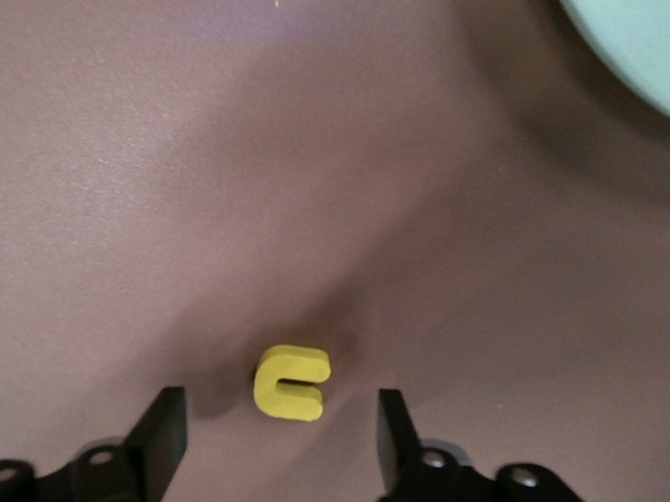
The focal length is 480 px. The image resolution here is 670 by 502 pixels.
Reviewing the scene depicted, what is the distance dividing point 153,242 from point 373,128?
7.9cm

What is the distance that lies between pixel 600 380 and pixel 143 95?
0.186m

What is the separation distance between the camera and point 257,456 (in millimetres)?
173

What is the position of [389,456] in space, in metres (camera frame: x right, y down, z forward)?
(0.014, 0.055, 0.130)

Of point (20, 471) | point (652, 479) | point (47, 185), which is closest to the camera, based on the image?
point (20, 471)

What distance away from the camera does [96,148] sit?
0.142m

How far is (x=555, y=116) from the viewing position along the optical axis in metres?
0.153

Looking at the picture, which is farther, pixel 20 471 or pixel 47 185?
pixel 47 185

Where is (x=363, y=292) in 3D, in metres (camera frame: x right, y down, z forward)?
(0.009, 0.014, 0.162)

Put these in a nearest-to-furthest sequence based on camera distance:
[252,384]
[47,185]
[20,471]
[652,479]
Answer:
[20,471] → [47,185] → [252,384] → [652,479]

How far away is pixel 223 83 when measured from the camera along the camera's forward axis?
14.1cm

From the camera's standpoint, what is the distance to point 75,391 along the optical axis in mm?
160

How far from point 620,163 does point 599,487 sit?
4.97 inches

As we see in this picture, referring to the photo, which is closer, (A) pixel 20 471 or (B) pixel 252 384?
(A) pixel 20 471

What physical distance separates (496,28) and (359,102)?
4.7 centimetres

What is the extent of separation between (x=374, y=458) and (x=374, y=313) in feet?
0.187

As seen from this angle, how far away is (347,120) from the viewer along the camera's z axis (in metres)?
0.148

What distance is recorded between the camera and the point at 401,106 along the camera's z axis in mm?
148

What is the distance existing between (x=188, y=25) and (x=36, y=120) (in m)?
0.054

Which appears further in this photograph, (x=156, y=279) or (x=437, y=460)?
(x=156, y=279)

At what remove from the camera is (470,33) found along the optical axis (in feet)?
0.474

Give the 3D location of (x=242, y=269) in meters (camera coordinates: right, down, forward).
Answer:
(-0.030, 0.006, 0.156)

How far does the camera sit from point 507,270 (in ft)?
0.543
